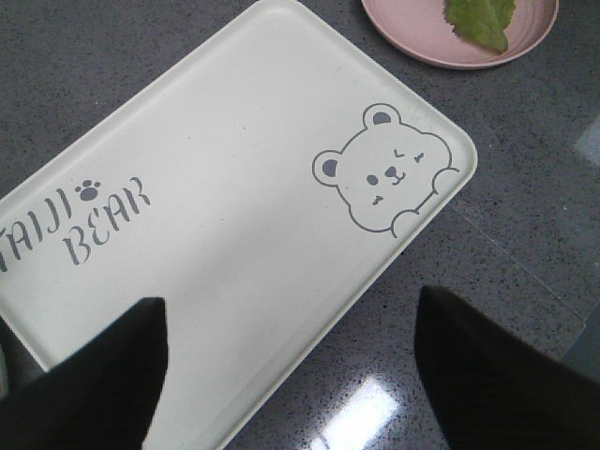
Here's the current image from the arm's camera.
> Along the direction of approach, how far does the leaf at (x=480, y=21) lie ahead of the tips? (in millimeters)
391 millimeters
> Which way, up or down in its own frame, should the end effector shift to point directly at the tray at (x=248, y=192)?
down
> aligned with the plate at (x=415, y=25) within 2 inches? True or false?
false
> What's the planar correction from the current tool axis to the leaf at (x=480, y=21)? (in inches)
right by 7.7 inches and up by 2.8 inches
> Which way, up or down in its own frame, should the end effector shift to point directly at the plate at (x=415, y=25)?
up
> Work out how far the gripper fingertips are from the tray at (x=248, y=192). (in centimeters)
29.0 centimeters
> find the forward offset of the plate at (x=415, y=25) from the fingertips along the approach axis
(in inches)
15.5 inches
